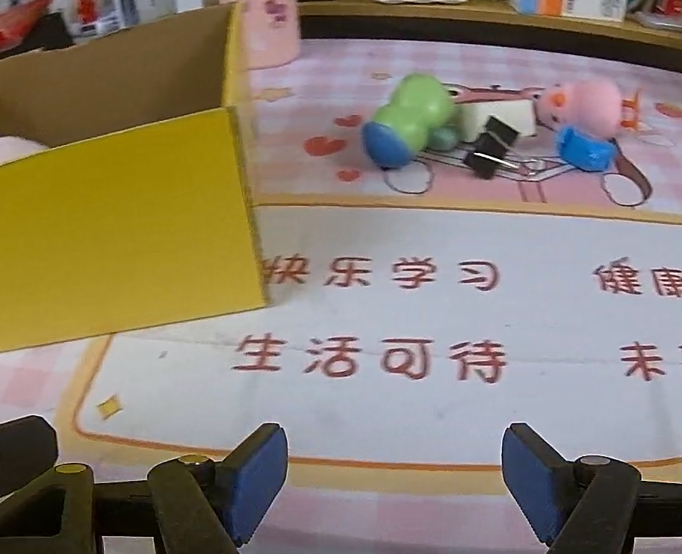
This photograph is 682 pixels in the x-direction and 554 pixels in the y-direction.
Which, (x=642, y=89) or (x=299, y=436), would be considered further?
(x=642, y=89)

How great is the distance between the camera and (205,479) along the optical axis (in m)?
0.095

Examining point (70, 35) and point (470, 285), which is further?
point (70, 35)

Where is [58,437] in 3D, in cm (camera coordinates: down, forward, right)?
(7.8, 24.5, -14.2)

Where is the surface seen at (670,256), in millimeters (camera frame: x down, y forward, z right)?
(-15, 317, 213)

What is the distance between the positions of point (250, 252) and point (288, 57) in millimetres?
386

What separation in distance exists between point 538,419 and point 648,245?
166 mm

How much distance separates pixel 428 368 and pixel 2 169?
22.3 centimetres

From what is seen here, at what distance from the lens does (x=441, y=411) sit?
0.809 feet

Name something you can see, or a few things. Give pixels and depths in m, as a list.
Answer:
- yellow box (60, 241): 0.249 m

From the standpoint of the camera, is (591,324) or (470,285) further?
(470,285)

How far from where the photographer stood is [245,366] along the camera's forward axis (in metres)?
0.274

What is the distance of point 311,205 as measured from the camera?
37.4 centimetres

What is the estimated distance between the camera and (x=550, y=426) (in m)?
0.235

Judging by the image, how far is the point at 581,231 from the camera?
0.339 m

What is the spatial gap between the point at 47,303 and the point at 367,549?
0.206m

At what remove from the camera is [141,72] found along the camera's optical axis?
0.400 metres

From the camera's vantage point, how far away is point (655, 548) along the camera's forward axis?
16.7cm
